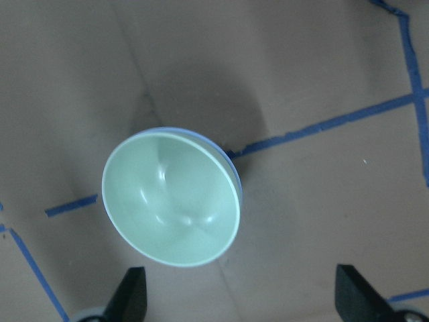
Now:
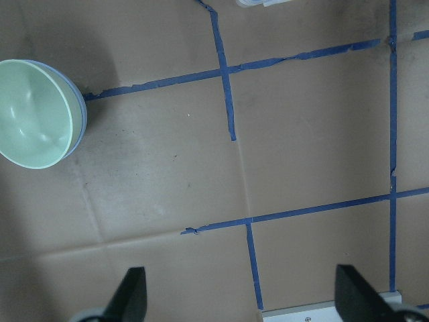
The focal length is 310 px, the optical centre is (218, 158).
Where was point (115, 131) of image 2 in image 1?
[264, 194]
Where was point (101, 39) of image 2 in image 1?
[242, 80]
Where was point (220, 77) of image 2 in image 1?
[411, 105]
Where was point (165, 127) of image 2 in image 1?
[332, 182]
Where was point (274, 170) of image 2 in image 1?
out of view
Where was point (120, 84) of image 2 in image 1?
[269, 134]
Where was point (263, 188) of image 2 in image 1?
out of view
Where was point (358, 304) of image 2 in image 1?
on the gripper
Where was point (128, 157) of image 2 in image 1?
[281, 224]
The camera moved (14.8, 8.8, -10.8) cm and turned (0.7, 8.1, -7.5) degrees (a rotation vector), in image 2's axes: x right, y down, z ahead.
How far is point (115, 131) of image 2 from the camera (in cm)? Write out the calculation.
Same point in image 1: (264, 194)
Lens distortion: small
Corrected for the turn = (264, 194) rotated by (-0.7, -8.1, 7.5) degrees = (215, 200)
Disparity in x = 215 - 115 = 100 px
Pixels from centre = 215 - 218 = -3 px
Depth = (focal length * move right - pixels from centre * move ahead) / disparity = (310 * 14.8 - (-3) * (-10.8)) / 100 = (4588 - 32.4) / 100 = 4555.6 / 100 = 45.6 cm
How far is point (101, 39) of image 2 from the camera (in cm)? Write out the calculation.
Same point in image 1: (242, 80)
Lens distortion: small
Corrected for the turn = (242, 80) rotated by (-0.7, -8.1, 7.5) degrees = (208, 85)
Disparity in x = 208 - 101 = 107 px
Pixels from centre = 208 - 218 = -10 px
Depth = (focal length * move right - pixels from centre * move ahead) / disparity = (310 * 14.8 - (-10) * (-10.8)) / 107 = (4588 - 108) / 107 = 4480 / 107 = 41.9 cm
